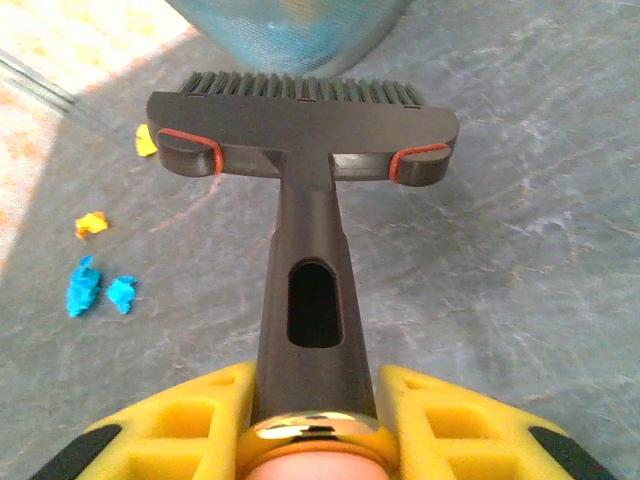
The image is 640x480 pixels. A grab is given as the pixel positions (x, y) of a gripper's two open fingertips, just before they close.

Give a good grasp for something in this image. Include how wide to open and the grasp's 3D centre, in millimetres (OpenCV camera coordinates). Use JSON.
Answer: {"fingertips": [[79, 324], [98, 252]], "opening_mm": 88, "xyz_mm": [-277, 59, 458]}

